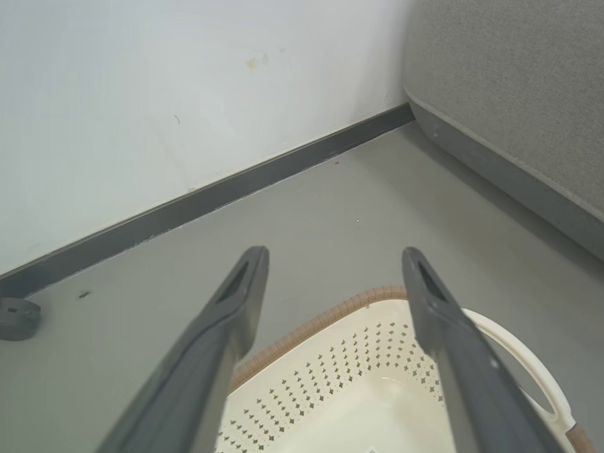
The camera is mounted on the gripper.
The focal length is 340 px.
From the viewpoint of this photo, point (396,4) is 53.2 cm away.
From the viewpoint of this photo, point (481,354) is 7.9 cm away.
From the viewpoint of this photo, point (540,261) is 46.3 cm away.
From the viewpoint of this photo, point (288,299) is 47.3 cm away.
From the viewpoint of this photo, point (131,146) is 47.2 cm away.
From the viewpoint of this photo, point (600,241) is 38.4 cm away.
